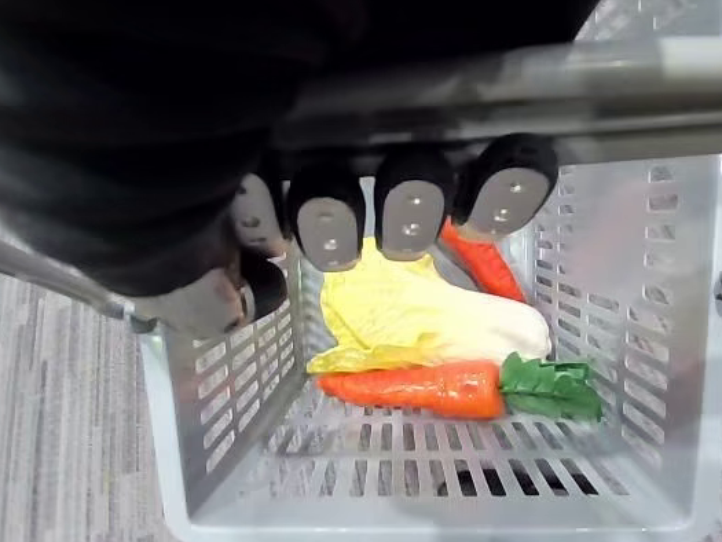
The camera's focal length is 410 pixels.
Q1. I need the actual distance from the spot at pixel (124, 277) to the spot at pixel (662, 370), not the on-screen one. In centimetres, please.
A1. Roughly 26 cm.

Q2. Along the viewing direction, how far away is the spot at pixel (297, 227) in centimetres?
A2. 9 cm.

Q3. Estimate how far from the lens the spot at pixel (662, 370) is. In centimetres, please.
A3. About 23 cm.

Q4. Depth estimate for the spot at pixel (189, 266), please. In centimetres, please.
A4. Approximately 7 cm.

Q5. Depth estimate for the spot at pixel (140, 267), please. In centimetres, please.
A5. Approximately 7 cm.

Q6. The spot at pixel (297, 227) and the spot at pixel (491, 464): distance in centimetres?
A6. 22 cm or so.

Q7. How much distance separates the camera from the spot at pixel (491, 464) in centimetres?
A7. Estimated at 25 cm.

Q8. The spot at pixel (124, 277) is how far from the camera in centimetres?
A8. Looks like 7 cm.

